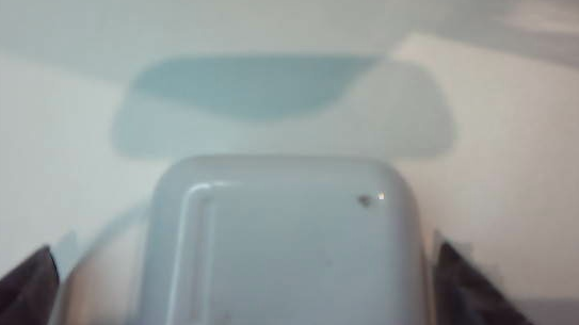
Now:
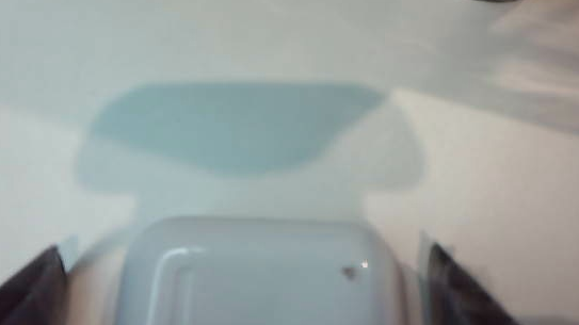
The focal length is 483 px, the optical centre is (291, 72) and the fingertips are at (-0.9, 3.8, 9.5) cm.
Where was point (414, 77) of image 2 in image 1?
[432, 23]
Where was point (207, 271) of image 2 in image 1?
[230, 202]
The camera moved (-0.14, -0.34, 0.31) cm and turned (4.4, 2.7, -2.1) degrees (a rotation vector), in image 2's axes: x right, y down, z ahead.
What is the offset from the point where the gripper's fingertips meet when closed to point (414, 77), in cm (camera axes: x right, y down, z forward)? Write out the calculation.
Same point in image 1: (432, 23)
Lens distortion: small
Without the rotation = (432, 23) rotated by (-4.4, -2.7, 2.1) degrees = (408, 65)
Disparity in y = 65 - 77 = -12 px
Pixels from centre = 65 - 72 = -7 px
Depth = (focal length · move down - pixels from centre · move ahead) / disparity = (483 · (-0.34) - (-7) · 0.31) / (-12) = (-164.22 - (-2.17)) / (-12) = -162.05 / (-12) = 13.5 cm
Right of the camera = (x - centre x) · depth / focal length = (414 - 291) · 13.5 / 483 = 3.4 cm
Down from the camera = (y - centre y) · depth / focal length = (77 - 72) · 13.5 / 483 = 0.1 cm
From the fingertips = (right, down, depth) - fingertips = (3.4, 0.1, 13.5) - (-0.9, 3.8, 9.5) = (4.3, -3.7, 4.0) cm
Would the fingertips close on that exact spot? no
